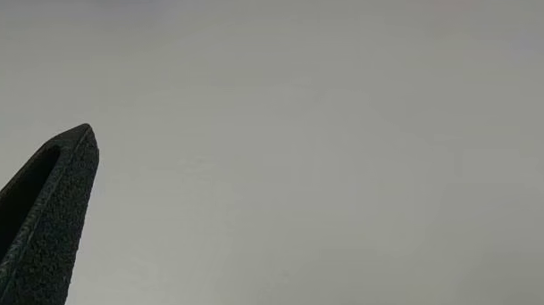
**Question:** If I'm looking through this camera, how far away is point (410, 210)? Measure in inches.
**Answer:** That's 11.1 inches.

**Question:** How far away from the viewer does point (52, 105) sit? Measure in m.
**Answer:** Around 0.376 metres.

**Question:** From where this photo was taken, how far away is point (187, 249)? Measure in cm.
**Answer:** I'd say 27.5 centimetres.

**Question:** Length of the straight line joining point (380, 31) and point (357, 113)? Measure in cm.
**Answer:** ~10.0 centimetres

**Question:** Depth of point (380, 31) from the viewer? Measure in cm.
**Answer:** About 41.6 centimetres.

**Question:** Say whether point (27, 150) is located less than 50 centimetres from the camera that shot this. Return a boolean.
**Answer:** true

